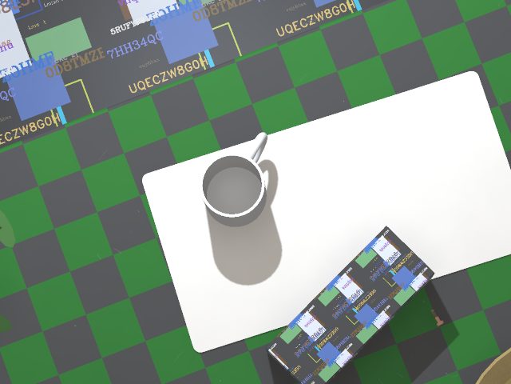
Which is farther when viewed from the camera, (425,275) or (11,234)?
(425,275)

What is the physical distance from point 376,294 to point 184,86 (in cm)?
32.9

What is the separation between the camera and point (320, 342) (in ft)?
6.240

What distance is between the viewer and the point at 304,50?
6.633 feet

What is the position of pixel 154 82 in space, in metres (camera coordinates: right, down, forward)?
(-0.152, -0.164, 2.689)

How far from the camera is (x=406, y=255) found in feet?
6.276

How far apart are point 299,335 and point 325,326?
3.0 centimetres

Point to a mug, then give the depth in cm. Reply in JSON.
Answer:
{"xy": [235, 186], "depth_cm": 199.6}

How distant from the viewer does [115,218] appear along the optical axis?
2.000m

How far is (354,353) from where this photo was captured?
6.231 ft

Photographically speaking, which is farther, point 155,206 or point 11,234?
point 155,206

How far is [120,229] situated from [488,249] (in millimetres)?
410

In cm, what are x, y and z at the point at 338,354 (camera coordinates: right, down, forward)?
(8.8, 17.2, 190.0)

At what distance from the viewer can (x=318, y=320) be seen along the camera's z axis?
6.252ft

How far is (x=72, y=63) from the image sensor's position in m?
2.698

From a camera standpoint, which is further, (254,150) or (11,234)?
(254,150)

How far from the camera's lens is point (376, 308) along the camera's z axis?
1905 millimetres

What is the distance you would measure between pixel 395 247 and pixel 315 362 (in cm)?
14.9
